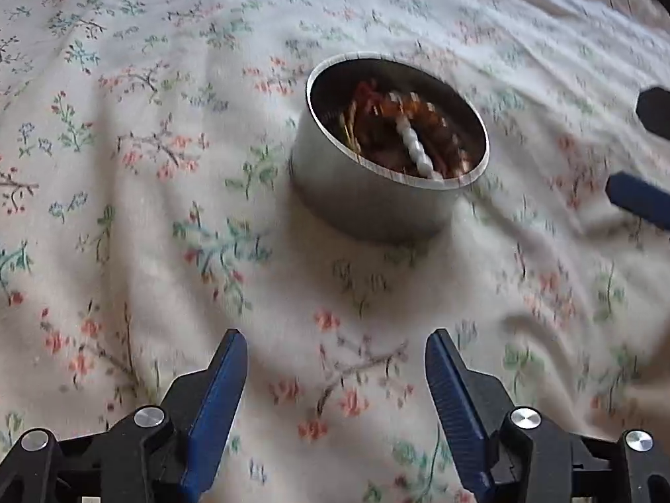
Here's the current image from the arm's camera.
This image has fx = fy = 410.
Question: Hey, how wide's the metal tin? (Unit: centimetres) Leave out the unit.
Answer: 8

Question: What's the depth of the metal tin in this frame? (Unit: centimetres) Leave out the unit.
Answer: 18

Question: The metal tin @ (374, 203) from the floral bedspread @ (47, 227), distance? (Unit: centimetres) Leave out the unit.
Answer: 17

